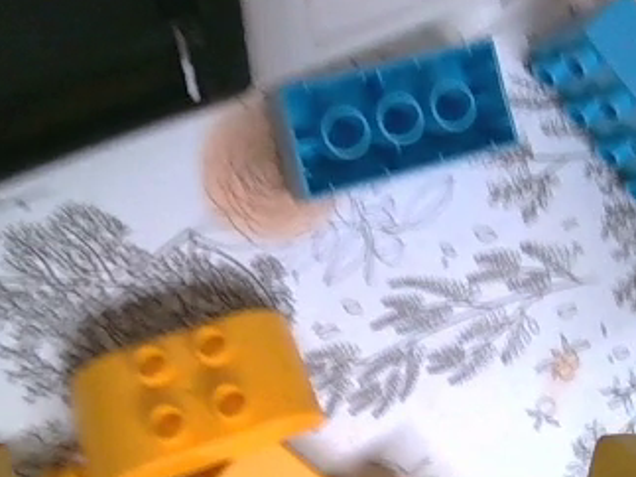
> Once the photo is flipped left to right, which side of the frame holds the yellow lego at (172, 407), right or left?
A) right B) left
A
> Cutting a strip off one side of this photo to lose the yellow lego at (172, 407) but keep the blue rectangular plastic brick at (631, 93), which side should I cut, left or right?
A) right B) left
B
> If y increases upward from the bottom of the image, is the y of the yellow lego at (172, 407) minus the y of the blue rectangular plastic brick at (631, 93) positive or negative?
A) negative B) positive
A
